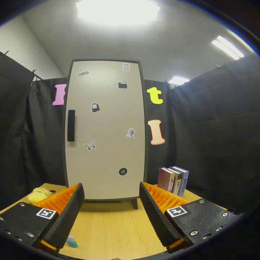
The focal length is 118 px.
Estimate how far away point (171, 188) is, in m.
0.55
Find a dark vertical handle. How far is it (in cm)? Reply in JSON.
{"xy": [71, 125], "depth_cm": 45.4}
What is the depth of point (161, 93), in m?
1.29
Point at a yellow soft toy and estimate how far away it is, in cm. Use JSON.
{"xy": [38, 195], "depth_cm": 50.1}
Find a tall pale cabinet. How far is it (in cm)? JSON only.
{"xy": [105, 130], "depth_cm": 47.8}
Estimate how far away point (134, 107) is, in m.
0.49
